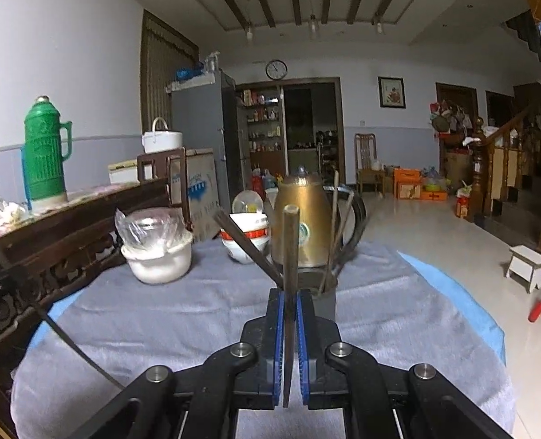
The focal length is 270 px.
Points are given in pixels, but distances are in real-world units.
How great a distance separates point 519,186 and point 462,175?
1701mm

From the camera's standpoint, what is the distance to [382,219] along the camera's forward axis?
9.696 feet

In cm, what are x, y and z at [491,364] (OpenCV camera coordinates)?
(28.8, 19.2, 23.2)

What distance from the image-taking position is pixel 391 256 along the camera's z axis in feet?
2.06

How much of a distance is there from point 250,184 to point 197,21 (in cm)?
264.4

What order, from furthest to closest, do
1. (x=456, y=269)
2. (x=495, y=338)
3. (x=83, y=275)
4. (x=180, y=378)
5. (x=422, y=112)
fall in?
(x=422, y=112), (x=456, y=269), (x=83, y=275), (x=495, y=338), (x=180, y=378)

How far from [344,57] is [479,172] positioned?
9.995 feet

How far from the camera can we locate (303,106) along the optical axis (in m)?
4.71

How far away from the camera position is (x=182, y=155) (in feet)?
5.53

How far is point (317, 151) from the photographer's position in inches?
196.29

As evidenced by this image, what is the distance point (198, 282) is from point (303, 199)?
0.30 metres

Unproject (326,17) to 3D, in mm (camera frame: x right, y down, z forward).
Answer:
(751, -2901, 3061)

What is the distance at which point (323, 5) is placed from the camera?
2.70 m

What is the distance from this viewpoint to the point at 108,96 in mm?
1851

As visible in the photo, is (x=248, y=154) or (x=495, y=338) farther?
(x=248, y=154)

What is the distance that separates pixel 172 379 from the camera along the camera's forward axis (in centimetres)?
6.7

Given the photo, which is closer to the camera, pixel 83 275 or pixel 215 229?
pixel 83 275

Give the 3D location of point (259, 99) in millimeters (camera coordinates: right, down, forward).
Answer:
(-221, -2175, 4638)

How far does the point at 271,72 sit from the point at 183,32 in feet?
5.91

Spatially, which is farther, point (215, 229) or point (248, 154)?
point (248, 154)

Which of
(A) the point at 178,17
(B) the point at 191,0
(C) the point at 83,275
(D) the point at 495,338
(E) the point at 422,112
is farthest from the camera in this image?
(E) the point at 422,112

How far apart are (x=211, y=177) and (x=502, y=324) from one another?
2.67 m

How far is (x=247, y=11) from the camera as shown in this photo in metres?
2.90
